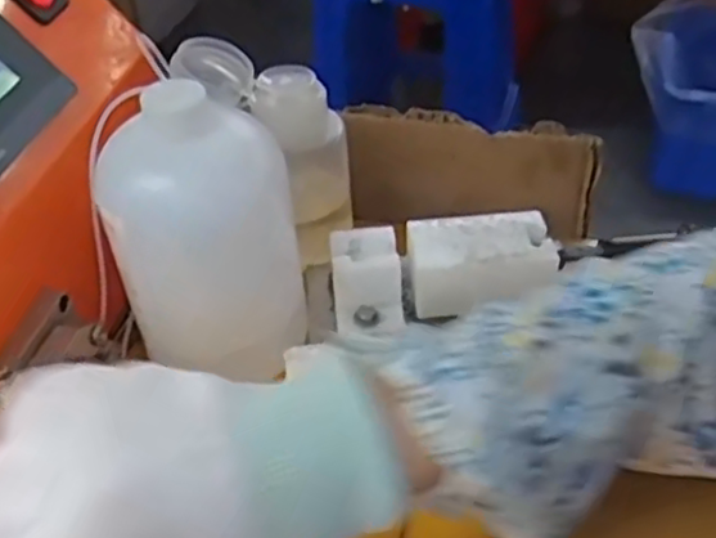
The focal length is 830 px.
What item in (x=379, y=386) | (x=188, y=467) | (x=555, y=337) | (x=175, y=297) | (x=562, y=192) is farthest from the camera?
(x=562, y=192)

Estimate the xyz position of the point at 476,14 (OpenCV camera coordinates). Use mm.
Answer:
(210, -451, 1459)

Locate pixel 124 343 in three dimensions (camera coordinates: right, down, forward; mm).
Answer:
(-109, 35, 403)

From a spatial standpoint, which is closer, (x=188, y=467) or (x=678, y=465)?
(x=188, y=467)

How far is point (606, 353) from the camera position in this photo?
11.15 inches

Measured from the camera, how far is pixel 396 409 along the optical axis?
25.2 centimetres

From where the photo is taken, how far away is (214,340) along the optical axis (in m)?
0.387

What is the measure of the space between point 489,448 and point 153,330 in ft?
0.608

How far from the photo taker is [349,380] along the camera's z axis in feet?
0.858

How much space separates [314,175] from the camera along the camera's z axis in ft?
1.522

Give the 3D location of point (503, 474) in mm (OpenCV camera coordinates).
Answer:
(45, 64, 258)

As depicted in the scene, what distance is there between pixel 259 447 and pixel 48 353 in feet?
0.512

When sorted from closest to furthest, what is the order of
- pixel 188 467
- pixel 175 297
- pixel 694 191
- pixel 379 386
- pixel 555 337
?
1. pixel 188 467
2. pixel 379 386
3. pixel 555 337
4. pixel 175 297
5. pixel 694 191

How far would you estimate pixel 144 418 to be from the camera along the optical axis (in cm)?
24.6

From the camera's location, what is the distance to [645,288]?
0.299 meters

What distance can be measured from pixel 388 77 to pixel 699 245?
1437mm

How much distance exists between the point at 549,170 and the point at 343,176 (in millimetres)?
121

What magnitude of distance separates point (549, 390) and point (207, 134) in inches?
6.90

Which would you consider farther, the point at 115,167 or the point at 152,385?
the point at 115,167

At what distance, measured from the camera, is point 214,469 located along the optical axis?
0.230 m

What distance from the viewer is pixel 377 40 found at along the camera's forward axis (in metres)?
1.553

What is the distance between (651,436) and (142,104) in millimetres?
238
